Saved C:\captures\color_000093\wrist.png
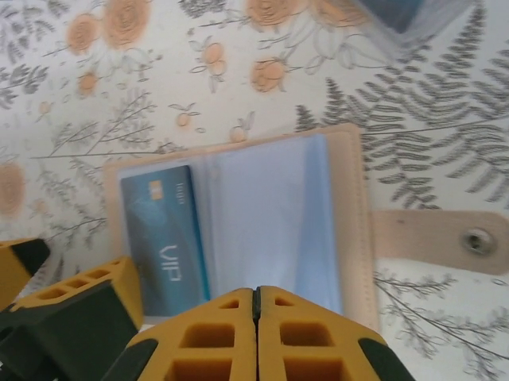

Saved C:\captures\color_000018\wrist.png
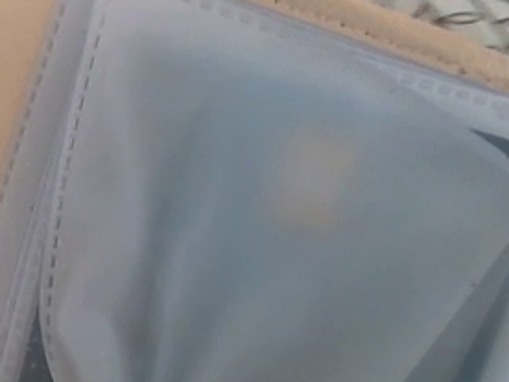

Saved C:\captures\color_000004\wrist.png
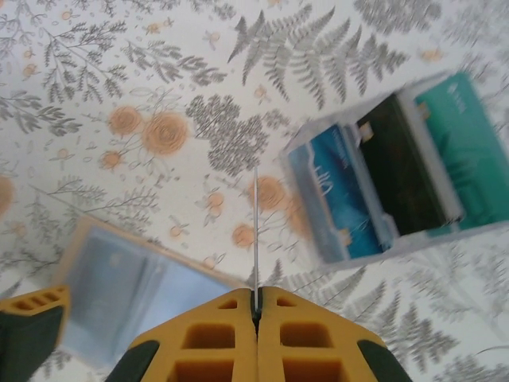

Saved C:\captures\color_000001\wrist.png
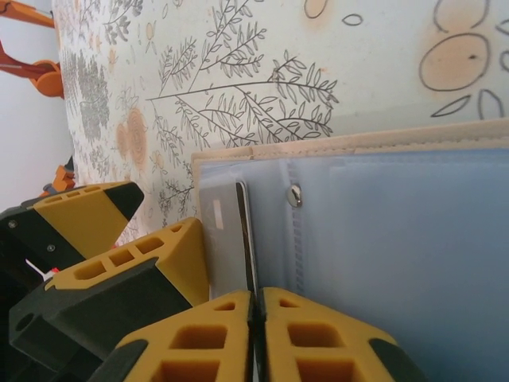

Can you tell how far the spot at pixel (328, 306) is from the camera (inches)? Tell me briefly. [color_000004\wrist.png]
Maybe 9.4 in.
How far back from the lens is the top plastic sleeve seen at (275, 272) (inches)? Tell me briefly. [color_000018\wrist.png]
Approximately 3.7 in.
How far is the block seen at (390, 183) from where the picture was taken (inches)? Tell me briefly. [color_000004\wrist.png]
The camera is 8.0 in from the block seen at (390, 183).
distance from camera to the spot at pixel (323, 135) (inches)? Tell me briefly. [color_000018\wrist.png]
Approximately 3.8 in.
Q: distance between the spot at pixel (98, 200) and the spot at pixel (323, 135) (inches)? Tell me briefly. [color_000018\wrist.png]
It's about 1.2 in.
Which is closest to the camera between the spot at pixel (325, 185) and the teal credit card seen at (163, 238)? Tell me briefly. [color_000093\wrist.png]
I'd say the spot at pixel (325, 185).
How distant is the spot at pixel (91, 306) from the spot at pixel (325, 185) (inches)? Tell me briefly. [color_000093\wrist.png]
Just about 4.8 in.
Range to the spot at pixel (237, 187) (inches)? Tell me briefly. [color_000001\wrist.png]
Approximately 4.6 in.
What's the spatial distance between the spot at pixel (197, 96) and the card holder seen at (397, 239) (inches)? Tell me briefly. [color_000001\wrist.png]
Approximately 4.5 in.
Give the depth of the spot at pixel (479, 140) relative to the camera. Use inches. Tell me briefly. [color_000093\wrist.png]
5.1 in from the camera.
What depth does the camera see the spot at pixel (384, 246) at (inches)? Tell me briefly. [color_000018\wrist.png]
The depth is 3.8 in.
